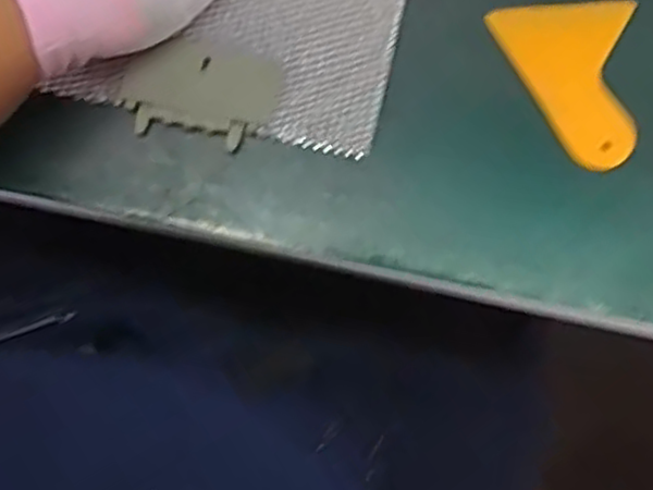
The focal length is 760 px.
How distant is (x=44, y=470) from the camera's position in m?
0.27

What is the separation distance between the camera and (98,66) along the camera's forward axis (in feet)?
1.39

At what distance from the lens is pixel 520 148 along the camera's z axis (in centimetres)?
41.7

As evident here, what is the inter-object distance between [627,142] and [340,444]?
0.754 feet

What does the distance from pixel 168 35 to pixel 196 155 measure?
0.07 metres

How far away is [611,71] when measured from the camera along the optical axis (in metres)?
0.42

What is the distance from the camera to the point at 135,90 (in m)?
0.43

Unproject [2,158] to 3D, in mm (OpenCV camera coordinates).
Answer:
(-170, -47, 419)

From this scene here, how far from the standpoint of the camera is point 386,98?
42.4cm

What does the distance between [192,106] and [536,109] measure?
0.19 metres

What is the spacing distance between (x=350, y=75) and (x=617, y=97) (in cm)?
15.1

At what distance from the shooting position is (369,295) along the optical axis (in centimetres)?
51.2

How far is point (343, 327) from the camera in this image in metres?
0.51

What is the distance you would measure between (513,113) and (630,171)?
0.07 metres

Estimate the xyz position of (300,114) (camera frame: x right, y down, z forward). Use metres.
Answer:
(-0.013, -0.073, 0.421)

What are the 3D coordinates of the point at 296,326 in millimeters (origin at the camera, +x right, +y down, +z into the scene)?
(-17, 51, 498)

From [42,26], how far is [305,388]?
0.24 m

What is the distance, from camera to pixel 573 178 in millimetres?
415
